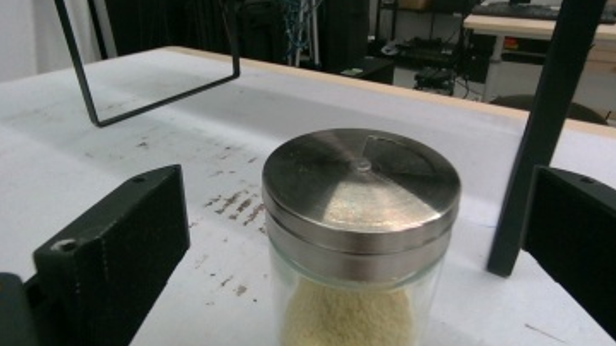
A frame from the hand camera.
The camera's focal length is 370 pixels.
how wide would u say the brushed metal lid is
Measure in inches.
Answer: 1.7
Tell me the distance from the viewpoint to the brushed metal lid. Measure in inches.
Answer: 3.4
